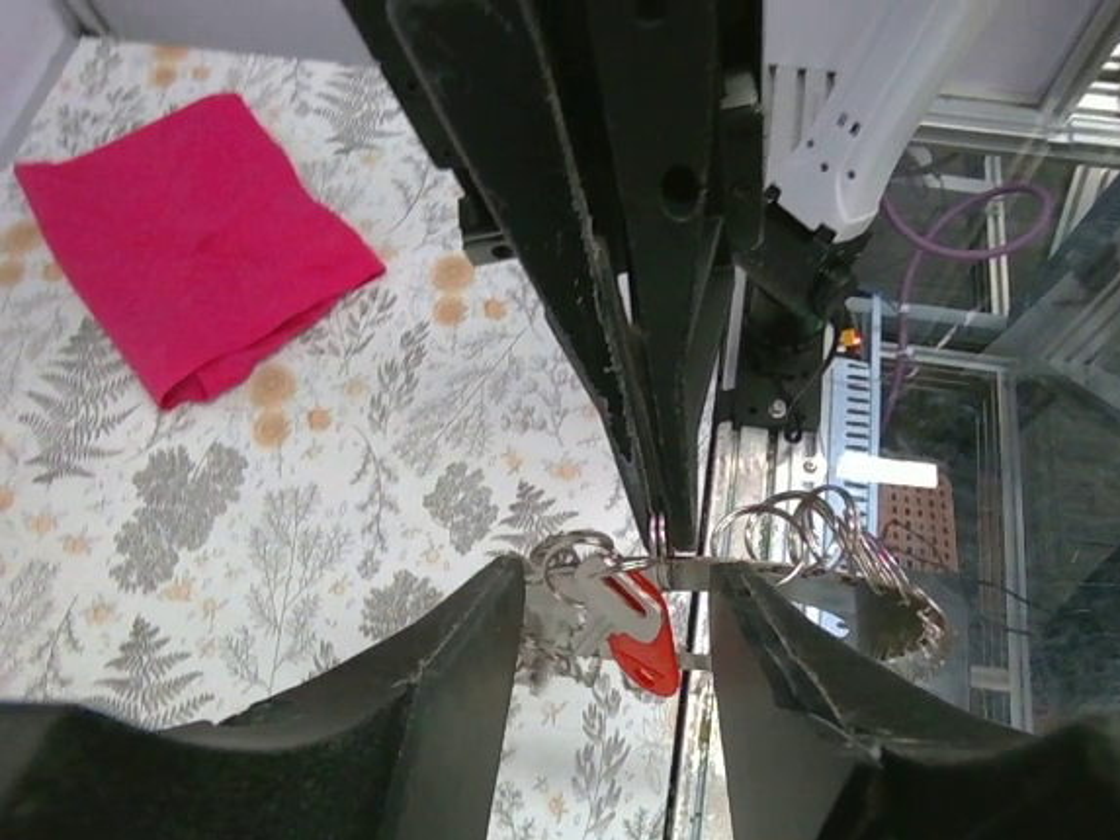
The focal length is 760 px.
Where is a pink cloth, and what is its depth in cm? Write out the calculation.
Pixel: (184, 229)
Edge pixels: (88, 306), (284, 154)
Size in the image = √((284 − 88)² + (306 − 154)²) = 248 px
Actual size ≈ 22.1 cm
Depth = focal length × actual size / size in the image = 760 × 22.1 / 248 = 67.7 cm
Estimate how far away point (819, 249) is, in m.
0.504
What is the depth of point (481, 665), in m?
0.122
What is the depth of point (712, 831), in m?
0.503
